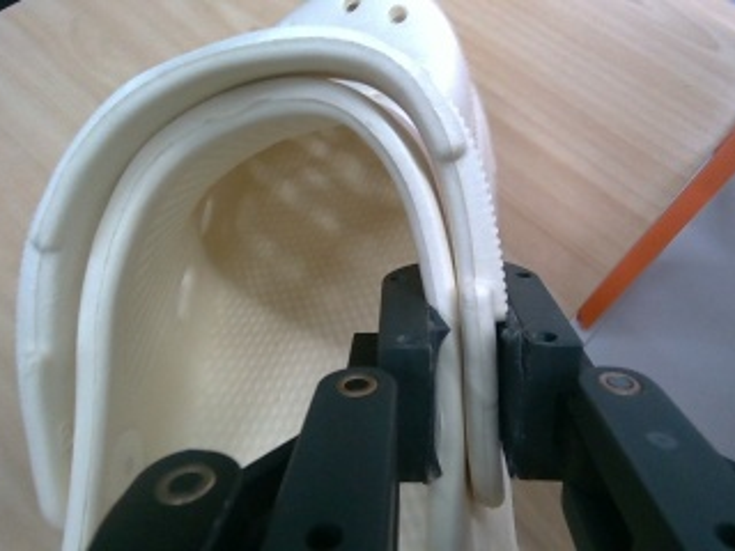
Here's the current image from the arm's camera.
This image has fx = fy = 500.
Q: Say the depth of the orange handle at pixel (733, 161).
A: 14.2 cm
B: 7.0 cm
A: A
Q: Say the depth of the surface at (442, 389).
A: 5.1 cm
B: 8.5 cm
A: B
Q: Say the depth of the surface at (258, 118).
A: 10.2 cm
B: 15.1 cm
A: A
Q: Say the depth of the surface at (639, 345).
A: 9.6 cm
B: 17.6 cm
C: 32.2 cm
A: B
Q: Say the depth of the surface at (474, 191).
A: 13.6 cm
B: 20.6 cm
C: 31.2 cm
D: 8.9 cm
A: D
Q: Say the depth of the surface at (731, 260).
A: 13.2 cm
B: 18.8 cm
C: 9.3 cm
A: B
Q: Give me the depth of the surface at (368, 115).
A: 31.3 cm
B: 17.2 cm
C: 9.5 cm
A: C
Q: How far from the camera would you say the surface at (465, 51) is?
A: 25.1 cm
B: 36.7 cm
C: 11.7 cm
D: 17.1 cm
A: A
